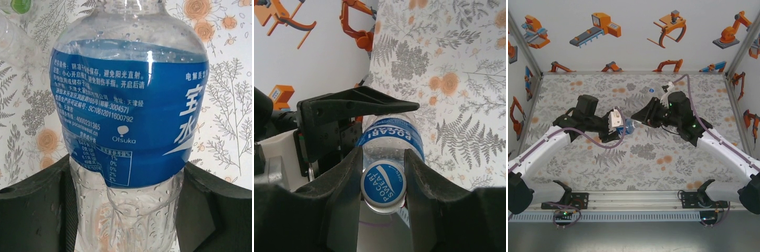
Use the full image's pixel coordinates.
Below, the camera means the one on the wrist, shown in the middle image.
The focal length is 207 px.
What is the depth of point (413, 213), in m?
0.102
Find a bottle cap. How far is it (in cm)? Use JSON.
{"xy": [384, 185], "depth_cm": 12.4}
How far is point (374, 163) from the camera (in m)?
0.127
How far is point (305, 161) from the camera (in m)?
0.201
